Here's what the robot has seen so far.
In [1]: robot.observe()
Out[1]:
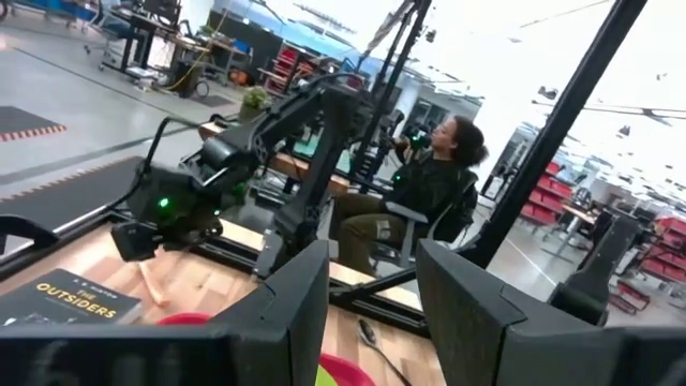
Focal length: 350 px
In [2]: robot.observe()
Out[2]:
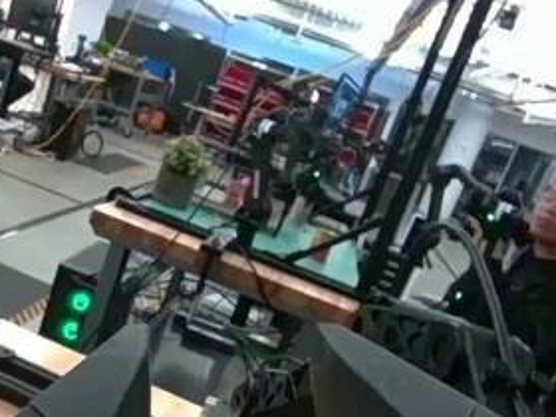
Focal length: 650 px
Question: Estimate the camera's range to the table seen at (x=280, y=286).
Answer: That's 1.75 metres.

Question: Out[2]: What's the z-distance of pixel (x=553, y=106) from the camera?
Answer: About 5.48 metres.

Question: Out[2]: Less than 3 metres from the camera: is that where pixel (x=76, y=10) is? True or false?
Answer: False

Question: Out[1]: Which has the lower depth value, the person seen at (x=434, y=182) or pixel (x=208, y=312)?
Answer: Pixel (x=208, y=312) sits closer.

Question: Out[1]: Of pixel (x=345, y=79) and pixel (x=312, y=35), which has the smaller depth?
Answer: Pixel (x=345, y=79), by the look of it.

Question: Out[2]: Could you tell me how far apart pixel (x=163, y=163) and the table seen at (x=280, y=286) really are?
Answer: Best guess: 0.70 metres.

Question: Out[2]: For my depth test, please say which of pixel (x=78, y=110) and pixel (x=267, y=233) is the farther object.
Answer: Pixel (x=78, y=110) is the farther one.

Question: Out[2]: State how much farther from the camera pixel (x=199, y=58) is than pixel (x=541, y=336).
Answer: Pixel (x=199, y=58) is farther by 3.85 metres.

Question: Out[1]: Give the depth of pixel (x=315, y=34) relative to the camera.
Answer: Pixel (x=315, y=34) sits about 5.11 metres away.

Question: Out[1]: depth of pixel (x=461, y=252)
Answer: 0.73 metres, roughly.

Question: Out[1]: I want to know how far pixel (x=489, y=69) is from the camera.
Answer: It's about 4.96 metres away.

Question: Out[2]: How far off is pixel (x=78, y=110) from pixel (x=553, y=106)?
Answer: Estimated: 3.96 metres.

